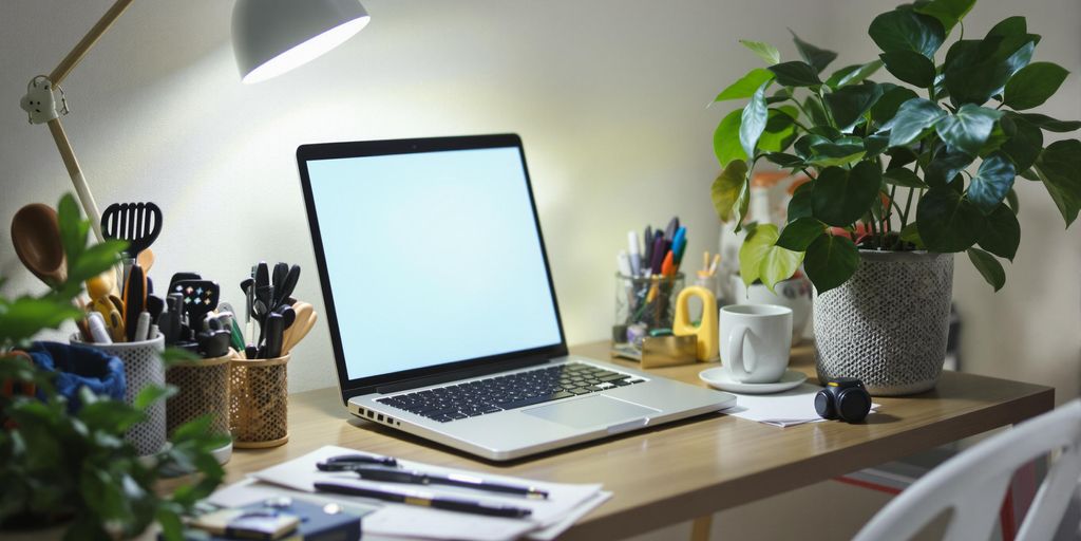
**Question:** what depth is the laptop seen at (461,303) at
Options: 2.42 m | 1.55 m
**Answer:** 1.55 m

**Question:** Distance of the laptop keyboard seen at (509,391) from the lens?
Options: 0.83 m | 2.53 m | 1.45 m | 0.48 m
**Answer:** 1.45 m

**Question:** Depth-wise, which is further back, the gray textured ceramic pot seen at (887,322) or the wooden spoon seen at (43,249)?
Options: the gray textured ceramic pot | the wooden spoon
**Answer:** the gray textured ceramic pot

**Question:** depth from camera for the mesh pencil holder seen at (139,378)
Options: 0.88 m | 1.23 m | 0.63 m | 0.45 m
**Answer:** 1.23 m

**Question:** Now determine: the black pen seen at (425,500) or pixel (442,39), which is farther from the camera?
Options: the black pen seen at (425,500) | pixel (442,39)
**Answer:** pixel (442,39)

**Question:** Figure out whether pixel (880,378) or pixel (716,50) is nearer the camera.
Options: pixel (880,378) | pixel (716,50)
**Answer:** pixel (880,378)

